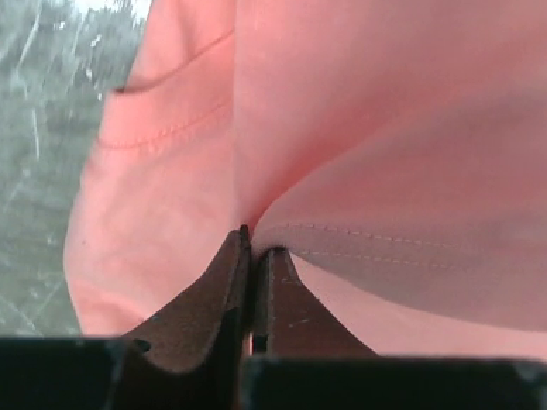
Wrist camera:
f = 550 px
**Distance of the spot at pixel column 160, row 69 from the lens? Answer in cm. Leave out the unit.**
17

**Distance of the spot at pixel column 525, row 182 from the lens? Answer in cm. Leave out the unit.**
19

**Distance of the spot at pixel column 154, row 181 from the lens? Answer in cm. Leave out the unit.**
20

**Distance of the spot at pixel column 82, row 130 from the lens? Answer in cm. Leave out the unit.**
21

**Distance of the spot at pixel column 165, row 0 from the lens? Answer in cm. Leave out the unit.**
16

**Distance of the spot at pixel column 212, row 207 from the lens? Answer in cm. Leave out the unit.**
21

